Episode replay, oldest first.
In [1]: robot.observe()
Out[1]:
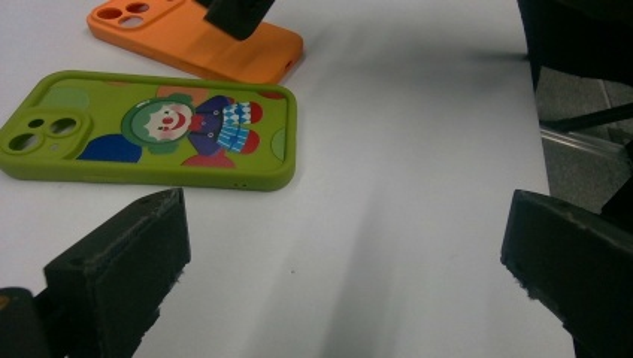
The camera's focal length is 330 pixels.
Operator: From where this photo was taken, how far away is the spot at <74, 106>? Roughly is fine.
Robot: Roughly 18 centimeters
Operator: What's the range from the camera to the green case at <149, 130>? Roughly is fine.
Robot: Roughly 18 centimeters
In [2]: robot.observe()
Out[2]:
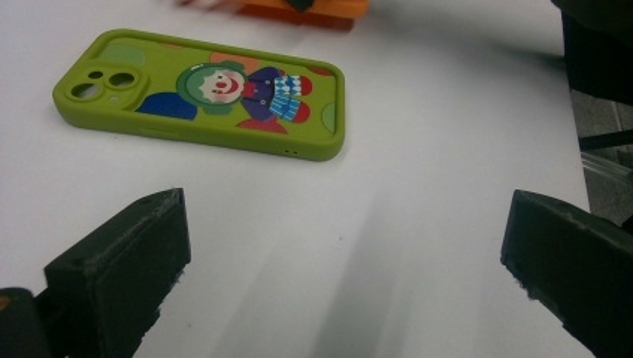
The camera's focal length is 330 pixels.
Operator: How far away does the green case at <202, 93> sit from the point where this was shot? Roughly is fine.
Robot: Roughly 18 centimeters
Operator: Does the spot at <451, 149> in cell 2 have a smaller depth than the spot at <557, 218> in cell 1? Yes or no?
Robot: No
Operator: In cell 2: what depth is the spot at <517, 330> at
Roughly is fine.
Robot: Roughly 14 centimeters
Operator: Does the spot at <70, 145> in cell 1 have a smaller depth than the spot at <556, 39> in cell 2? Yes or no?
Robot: Yes
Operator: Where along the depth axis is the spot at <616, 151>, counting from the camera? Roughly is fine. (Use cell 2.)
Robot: Roughly 123 centimeters
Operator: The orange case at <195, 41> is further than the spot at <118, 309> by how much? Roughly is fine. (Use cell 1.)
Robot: Roughly 17 centimeters
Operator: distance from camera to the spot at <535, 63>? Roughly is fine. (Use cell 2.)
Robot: Roughly 28 centimeters
